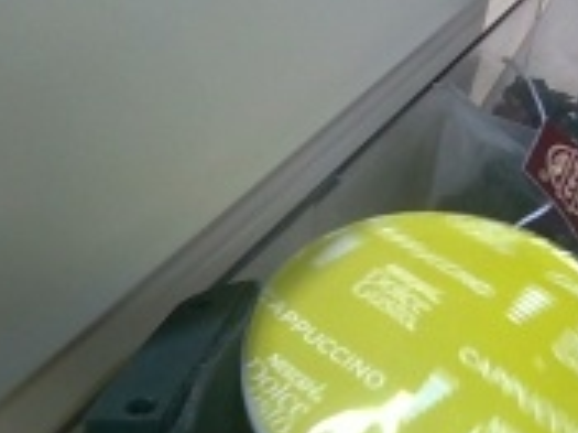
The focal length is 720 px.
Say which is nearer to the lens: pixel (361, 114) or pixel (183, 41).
pixel (183, 41)
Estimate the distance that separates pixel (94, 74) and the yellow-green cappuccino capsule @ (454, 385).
5 centimeters
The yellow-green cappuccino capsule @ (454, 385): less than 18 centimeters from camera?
yes
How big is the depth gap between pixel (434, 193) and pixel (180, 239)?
6 centimeters
